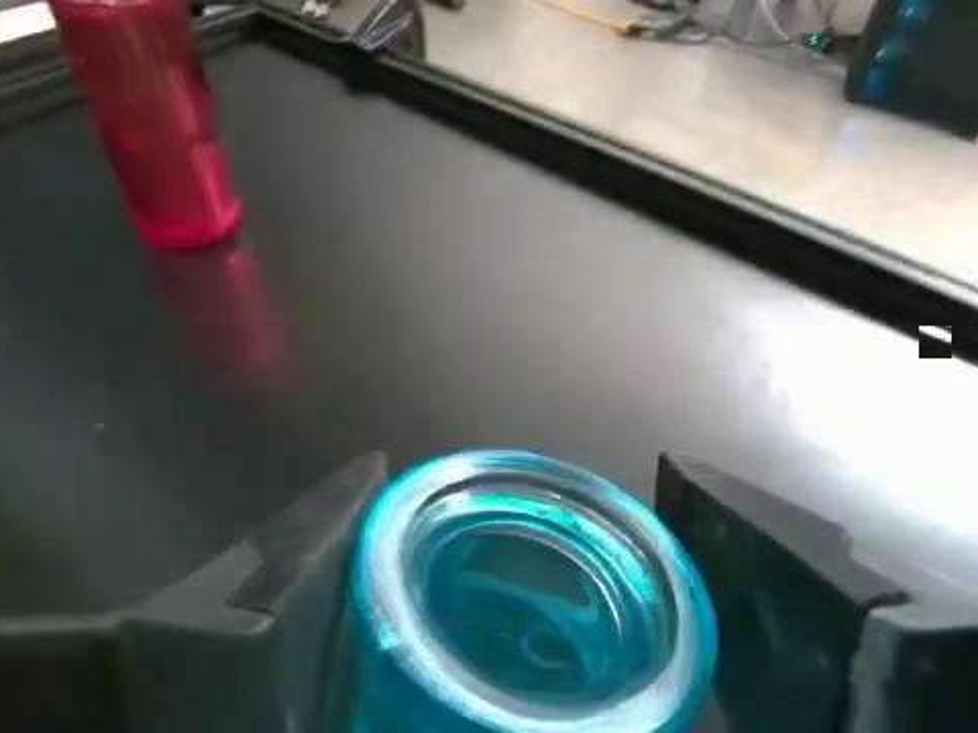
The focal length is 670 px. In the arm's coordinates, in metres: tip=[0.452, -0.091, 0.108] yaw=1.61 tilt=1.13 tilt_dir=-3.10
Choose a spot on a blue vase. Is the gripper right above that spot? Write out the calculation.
Blue vase: pixel (532, 619)
Spot straight below the gripper: (509, 709)
Offset right in the image ~ -0.003 m
Offset up in the image ~ -0.025 m, after correcting for the viewing angle (in raw pixels, the point is above the landing spot)
Image right, in the arm's axes = (cos(yaw), sin(yaw)) = (cos(1.61), sin(1.61)) = (-0.039, 0.999)
Image up, in the arm's axes = (-sin(yaw), cos(yaw)) = (-0.999, -0.039)
Move = offset right * image right + offset up * image up = -0.003 * (-0.039, 0.999) + (-0.025) * (-0.999, -0.039) = (0.025, -0.002) m
Goal = tip + move = (0.452, -0.091) + (0.025, -0.002) = (0.477, -0.093) m
Length of the move = sqrt(0.025**2 + (-0.002)**2) = 0.025 m
Lined up (within 0.02 m)? 0.025 >= 0.02, so no
